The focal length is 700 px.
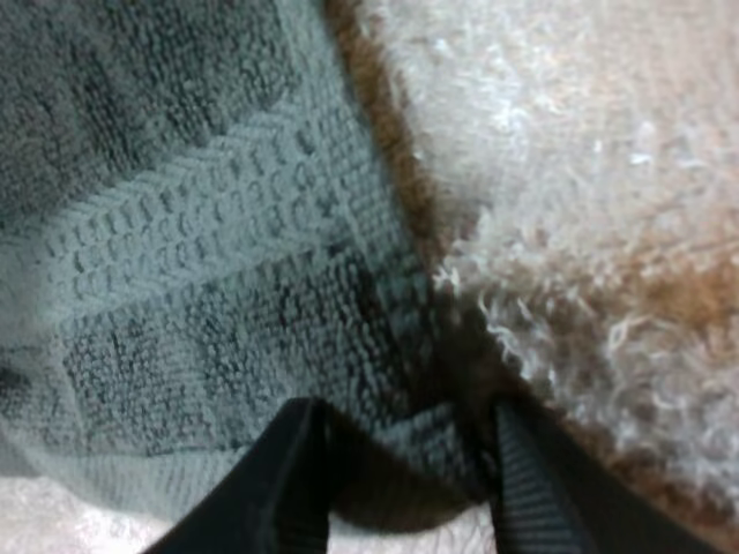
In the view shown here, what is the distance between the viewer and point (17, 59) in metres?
0.15

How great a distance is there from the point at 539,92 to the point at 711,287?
37 millimetres

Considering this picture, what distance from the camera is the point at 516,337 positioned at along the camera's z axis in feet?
0.38

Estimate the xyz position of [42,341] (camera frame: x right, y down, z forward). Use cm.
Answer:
(-8.2, 1.3, 17.4)

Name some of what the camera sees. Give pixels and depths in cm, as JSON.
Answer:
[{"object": "towel", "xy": [209, 255], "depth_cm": 13.5}]

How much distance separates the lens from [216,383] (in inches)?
5.62

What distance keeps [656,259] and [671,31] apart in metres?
0.03

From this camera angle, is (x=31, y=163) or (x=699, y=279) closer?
(x=699, y=279)

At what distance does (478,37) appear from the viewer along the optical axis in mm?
104

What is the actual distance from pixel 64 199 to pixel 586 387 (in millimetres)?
117

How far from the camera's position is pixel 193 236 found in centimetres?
13.7

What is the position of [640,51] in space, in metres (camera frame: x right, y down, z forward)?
(0.035, -0.031, 0.094)

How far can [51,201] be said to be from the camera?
0.16 meters

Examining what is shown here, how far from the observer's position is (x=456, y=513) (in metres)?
0.12

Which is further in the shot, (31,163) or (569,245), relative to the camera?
(31,163)

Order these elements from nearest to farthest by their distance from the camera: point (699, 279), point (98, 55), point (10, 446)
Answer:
point (699, 279)
point (98, 55)
point (10, 446)

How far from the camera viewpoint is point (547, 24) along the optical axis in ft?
0.32
